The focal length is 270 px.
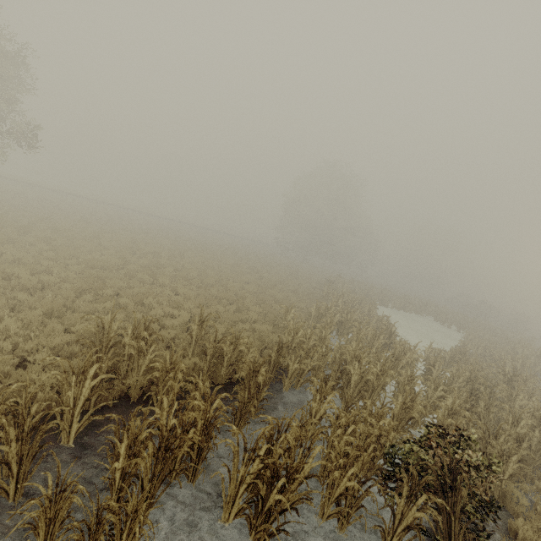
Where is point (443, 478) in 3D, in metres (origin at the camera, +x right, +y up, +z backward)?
(3.23, -3.89, -5.05)

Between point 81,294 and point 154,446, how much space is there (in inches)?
318

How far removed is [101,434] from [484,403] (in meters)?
11.2

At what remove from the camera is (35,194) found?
97.3 feet

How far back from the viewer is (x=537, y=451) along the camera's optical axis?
806cm

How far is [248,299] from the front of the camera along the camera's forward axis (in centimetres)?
1616

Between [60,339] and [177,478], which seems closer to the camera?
[177,478]

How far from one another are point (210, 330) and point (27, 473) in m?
6.45

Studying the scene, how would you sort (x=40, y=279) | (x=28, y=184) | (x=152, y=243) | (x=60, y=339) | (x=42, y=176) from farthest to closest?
(x=42, y=176) > (x=28, y=184) > (x=152, y=243) > (x=40, y=279) > (x=60, y=339)

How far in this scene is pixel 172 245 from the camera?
25.2 metres

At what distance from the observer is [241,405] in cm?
617

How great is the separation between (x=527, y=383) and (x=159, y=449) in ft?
54.7

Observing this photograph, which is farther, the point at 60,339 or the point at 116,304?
the point at 116,304

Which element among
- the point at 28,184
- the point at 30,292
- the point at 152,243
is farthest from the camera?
the point at 28,184

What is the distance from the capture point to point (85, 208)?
3039cm

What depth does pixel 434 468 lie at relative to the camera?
512 centimetres

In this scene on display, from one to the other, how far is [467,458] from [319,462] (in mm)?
2765

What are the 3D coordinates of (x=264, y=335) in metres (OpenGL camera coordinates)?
(-0.27, -2.71, -11.34)

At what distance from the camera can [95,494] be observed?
4.43 meters

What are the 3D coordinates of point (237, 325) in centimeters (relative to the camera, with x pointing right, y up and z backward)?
(-145, -241, -1178)

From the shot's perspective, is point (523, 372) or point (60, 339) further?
point (523, 372)
